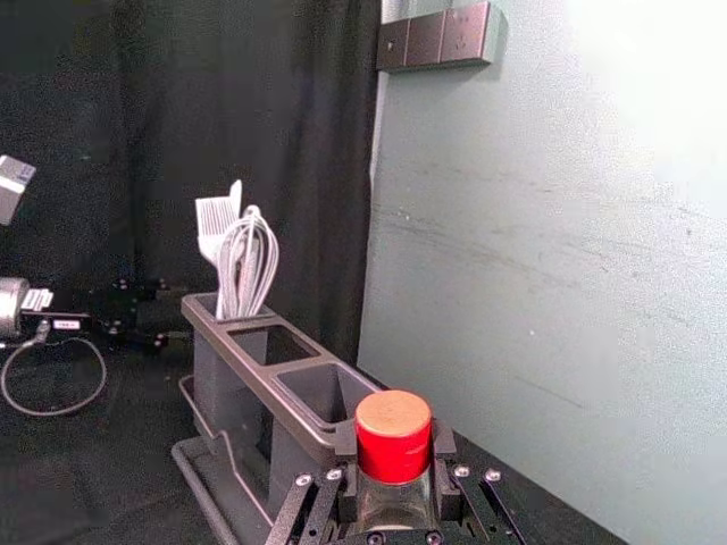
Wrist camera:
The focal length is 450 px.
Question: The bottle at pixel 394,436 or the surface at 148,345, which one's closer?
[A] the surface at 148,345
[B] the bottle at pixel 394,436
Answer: B

